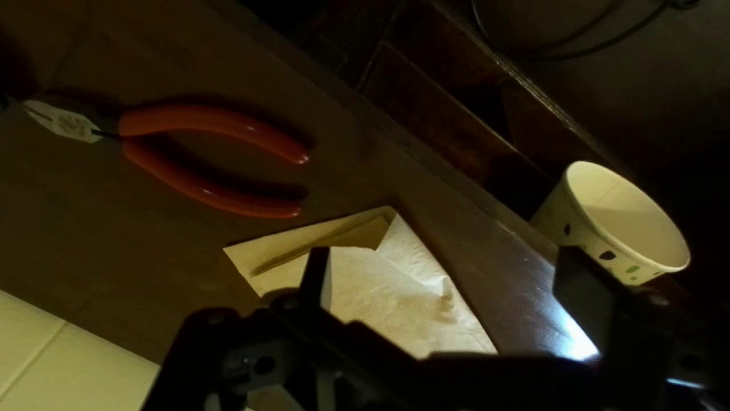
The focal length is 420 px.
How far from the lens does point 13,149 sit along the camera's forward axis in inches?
8.26

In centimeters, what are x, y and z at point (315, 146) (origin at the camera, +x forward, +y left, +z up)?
(17.9, 2.2, 2.6)

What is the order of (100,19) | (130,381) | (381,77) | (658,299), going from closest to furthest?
(658,299), (100,19), (381,77), (130,381)

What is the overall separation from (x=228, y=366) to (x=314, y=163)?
10.5 centimetres

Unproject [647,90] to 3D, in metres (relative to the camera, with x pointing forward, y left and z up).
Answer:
(0.392, -0.263, 0.110)

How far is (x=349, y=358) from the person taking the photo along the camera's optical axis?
0.087 meters

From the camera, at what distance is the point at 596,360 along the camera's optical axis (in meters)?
0.234

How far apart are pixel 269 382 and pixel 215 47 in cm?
12.3

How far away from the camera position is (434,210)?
189mm

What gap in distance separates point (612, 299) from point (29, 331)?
35.9 centimetres

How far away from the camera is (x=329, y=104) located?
167 mm

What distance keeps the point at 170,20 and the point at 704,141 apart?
0.479 m

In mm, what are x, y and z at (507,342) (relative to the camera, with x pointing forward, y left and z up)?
(236, -79, -76)

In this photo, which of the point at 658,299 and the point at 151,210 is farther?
the point at 151,210

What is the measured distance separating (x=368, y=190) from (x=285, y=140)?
0.043 meters

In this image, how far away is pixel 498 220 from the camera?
18.7 centimetres

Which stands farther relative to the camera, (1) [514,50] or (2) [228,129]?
(1) [514,50]

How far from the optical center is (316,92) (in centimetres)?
16.4

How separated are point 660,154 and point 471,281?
33.6 centimetres

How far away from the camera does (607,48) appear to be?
1.237ft

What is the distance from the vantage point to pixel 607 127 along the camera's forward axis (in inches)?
16.35

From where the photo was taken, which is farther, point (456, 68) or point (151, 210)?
point (456, 68)

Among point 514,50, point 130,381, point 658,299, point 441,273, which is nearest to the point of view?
point 658,299
